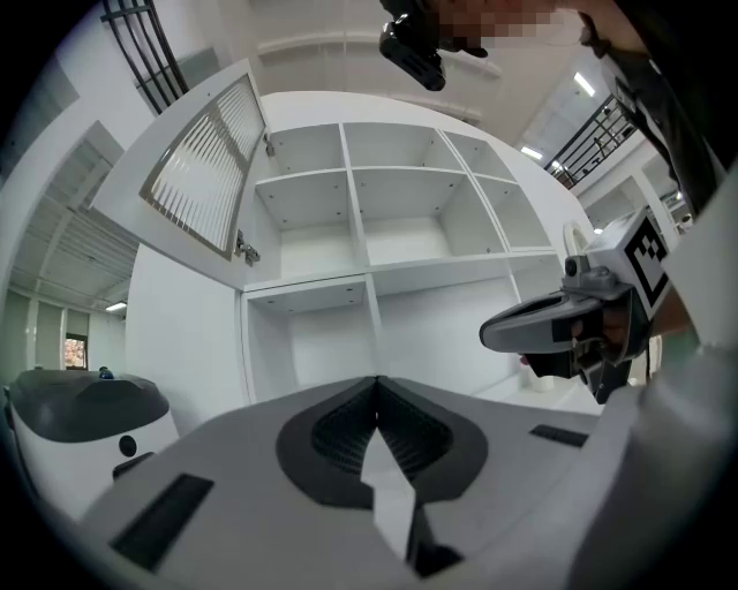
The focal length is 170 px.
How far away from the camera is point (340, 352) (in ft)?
1.815

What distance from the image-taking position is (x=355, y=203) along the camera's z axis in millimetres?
394

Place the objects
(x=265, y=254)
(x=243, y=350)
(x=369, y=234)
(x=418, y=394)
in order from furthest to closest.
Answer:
(x=369, y=234), (x=265, y=254), (x=243, y=350), (x=418, y=394)

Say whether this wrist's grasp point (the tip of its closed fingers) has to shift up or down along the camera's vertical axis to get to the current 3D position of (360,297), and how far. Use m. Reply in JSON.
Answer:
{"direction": "up", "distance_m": 0.040}

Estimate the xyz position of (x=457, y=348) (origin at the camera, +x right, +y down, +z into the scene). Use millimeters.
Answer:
(313, 206, 590)

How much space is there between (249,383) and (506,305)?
0.925 metres

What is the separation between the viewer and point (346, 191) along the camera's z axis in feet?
1.667

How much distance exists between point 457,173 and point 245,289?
693mm

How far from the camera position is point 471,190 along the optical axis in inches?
19.12

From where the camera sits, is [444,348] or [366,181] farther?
[444,348]

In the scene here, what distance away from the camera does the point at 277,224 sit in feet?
1.872

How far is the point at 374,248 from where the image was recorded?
2.090ft

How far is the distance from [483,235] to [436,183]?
23.7cm

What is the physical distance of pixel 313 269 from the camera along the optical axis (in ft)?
1.964

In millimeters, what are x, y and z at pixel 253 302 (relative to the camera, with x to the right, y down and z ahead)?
(-260, 21, 337)

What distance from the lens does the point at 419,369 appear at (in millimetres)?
560

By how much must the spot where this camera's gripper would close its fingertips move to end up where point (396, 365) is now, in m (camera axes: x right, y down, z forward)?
(0.071, 0.192, 0.446)

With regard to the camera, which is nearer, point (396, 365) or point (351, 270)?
point (351, 270)

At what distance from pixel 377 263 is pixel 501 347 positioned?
1.738ft

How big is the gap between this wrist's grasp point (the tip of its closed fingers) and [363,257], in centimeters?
27.6

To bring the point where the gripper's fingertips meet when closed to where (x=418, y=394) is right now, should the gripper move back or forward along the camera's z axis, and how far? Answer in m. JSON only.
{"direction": "back", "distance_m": 0.029}

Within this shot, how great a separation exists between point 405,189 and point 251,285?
0.537m

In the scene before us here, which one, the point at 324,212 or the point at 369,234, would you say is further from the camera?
the point at 369,234

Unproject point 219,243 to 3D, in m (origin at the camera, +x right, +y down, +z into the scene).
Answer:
(-0.283, -0.091, 0.256)

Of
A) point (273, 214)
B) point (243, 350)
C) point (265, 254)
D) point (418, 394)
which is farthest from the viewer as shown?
point (273, 214)

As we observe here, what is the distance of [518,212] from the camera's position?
22.07 inches

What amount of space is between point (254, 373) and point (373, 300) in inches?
11.23
